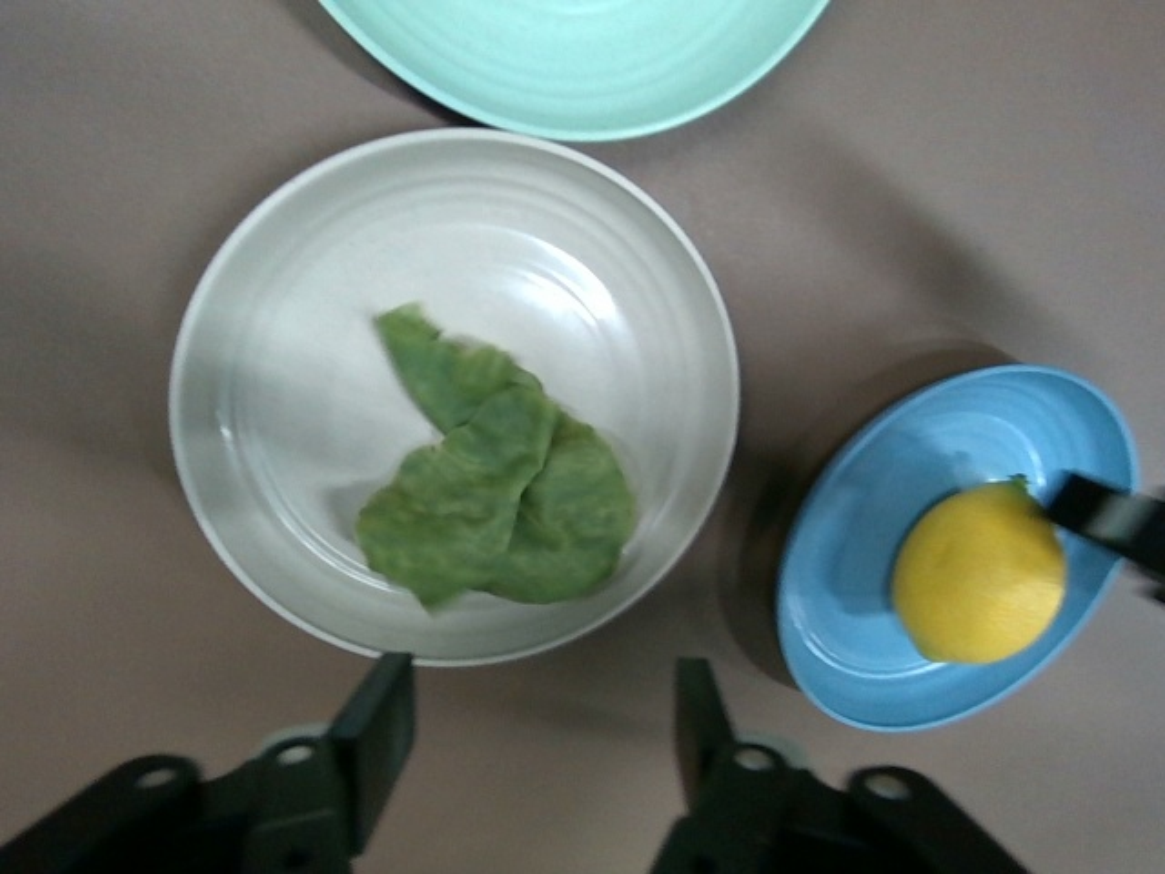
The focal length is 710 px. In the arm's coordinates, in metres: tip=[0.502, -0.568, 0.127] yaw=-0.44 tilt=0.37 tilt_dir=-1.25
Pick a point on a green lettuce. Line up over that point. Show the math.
Green lettuce: pixel (494, 494)
Where the gripper would land: (482, 511)
Offset right in the image: about 0.005 m
Offset up in the image: about 0.006 m
Image right, in the arm's axes = (cos(yaw), sin(yaw)) = (cos(-0.44), sin(-0.44)) = (0.905, -0.426)
Image up, in the arm's axes = (-sin(yaw), cos(yaw)) = (0.426, 0.905)
Move = offset right * image right + offset up * image up = 0.005 * (0.905, -0.426) + 0.006 * (0.426, 0.905) = (0.007, 0.003) m
Goal = tip + move = (0.502, -0.568) + (0.007, 0.003) = (0.509, -0.565) m
Length of the move = sqrt(0.007^2 + 0.003^2) = 0.008 m
Lined up before moving (within 0.02 m)? 0.008 < 0.02, so yes
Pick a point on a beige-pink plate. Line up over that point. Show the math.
Beige-pink plate: pixel (275, 348)
Where the gripper would land: (482, 511)
Offset right in the image: about -0.064 m
Offset up in the image: about 0.065 m
Image right, in the arm's axes = (cos(yaw), sin(yaw)) = (cos(-0.44), sin(-0.44)) = (0.905, -0.426)
Image up, in the arm's axes = (-sin(yaw), cos(yaw)) = (0.426, 0.905)
Move = offset right * image right + offset up * image up = -0.064 * (0.905, -0.426) + 0.065 * (0.426, 0.905) = (-0.030, 0.086) m
Goal = tip + move = (0.502, -0.568) + (-0.030, 0.086) = (0.472, -0.482) m
Length of the move = sqrt((-0.030)^2 + 0.086^2) = 0.091 m
Lined up before moving (within 0.02 m)? 0.091 >= 0.02, so no
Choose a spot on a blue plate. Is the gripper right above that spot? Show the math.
Blue plate: pixel (874, 567)
Where the gripper would land: (482, 511)
Offset right in the image: about 0.185 m
Offset up in the image: about -0.060 m
Image right, in the arm's axes = (cos(yaw), sin(yaw)) = (cos(-0.44), sin(-0.44)) = (0.905, -0.426)
Image up, in the arm's axes = (-sin(yaw), cos(yaw)) = (0.426, 0.905)
Move = offset right * image right + offset up * image up = 0.185 * (0.905, -0.426) + (-0.060) * (0.426, 0.905) = (0.142, -0.133) m
Goal = tip + move = (0.502, -0.568) + (0.142, -0.133) = (0.644, -0.701) m
Length of the move = sqrt(0.142^2 + (-0.133)^2) = 0.195 m
Lined up (within 0.02 m)? 0.195 >= 0.02, so no
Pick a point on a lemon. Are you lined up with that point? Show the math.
Lemon: pixel (978, 570)
Where the gripper would land: (482, 511)
Offset right in the image: about 0.203 m
Offset up in the image: about -0.041 m
Image right, in the arm's axes = (cos(yaw), sin(yaw)) = (cos(-0.44), sin(-0.44)) = (0.905, -0.426)
Image up, in the arm's axes = (-sin(yaw), cos(yaw)) = (0.426, 0.905)
Move = offset right * image right + offset up * image up = 0.203 * (0.905, -0.426) + (-0.041) * (0.426, 0.905) = (0.166, -0.124) m
Goal = tip + move = (0.502, -0.568) + (0.166, -0.124) = (0.668, -0.692) m
Length of the move = sqrt(0.166^2 + (-0.124)^2) = 0.207 m
Lined up (within 0.02 m)? 0.207 >= 0.02, so no
